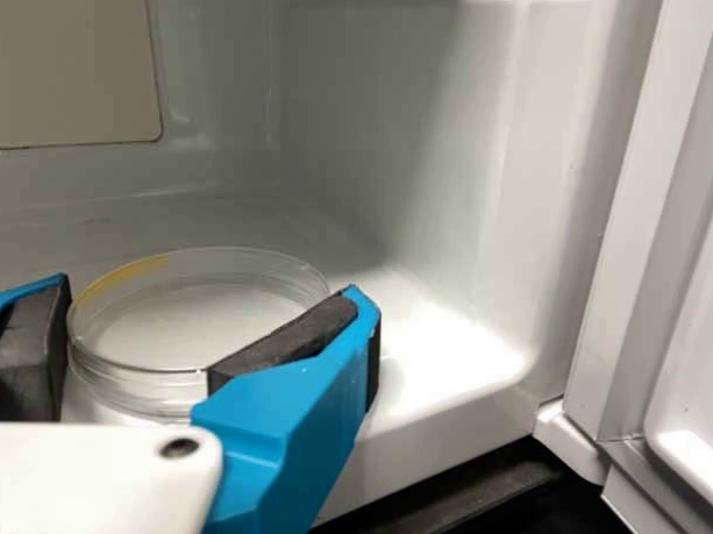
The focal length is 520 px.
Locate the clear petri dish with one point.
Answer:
(198,298)

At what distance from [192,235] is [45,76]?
0.433 feet

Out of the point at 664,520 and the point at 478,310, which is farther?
the point at 478,310

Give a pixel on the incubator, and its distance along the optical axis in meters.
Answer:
(471, 170), 0.192 meters

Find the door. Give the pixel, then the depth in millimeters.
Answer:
(681, 275), 135 millimeters

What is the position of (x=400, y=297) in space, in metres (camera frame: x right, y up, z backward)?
(0.021, -0.014, -0.245)

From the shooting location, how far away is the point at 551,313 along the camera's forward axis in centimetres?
17.8

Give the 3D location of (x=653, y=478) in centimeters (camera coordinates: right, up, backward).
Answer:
(9.0, -6.4, -16.1)

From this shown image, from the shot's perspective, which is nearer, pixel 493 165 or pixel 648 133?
pixel 648 133

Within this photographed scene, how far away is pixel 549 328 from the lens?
0.596 feet

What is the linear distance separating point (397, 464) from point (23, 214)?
296 mm

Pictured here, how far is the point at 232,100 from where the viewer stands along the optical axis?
1.174 feet

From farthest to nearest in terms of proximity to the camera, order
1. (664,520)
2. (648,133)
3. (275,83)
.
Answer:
(275,83), (664,520), (648,133)

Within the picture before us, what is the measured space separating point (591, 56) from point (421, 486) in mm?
156

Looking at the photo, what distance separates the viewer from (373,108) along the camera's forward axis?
25.4cm

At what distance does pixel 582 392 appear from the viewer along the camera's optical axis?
0.612 feet

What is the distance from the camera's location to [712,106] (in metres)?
0.116

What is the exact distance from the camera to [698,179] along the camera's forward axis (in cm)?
12.4

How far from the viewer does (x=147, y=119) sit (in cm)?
34.6

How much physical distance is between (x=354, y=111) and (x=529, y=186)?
5.27 inches
